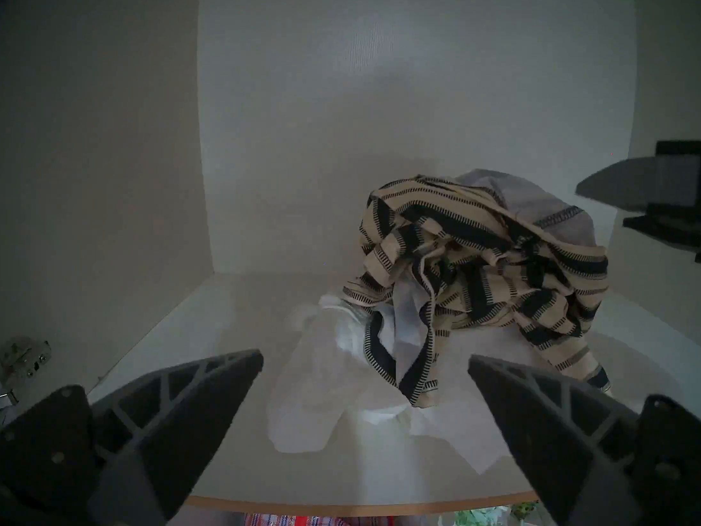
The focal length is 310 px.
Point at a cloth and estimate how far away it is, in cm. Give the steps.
Pixel: (446, 249)
Edges: (343, 291), (606, 290)
Size in the image = √((606 − 343)² + (291 − 290)²) = 263 px
Actual size ≈ 21.8 cm
Depth = focal length × actual size ÷ size in the image = 310 × 21.8 ÷ 263 = 25.7 cm
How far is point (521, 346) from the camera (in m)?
0.24
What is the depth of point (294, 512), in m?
0.22
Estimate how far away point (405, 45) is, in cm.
55.5
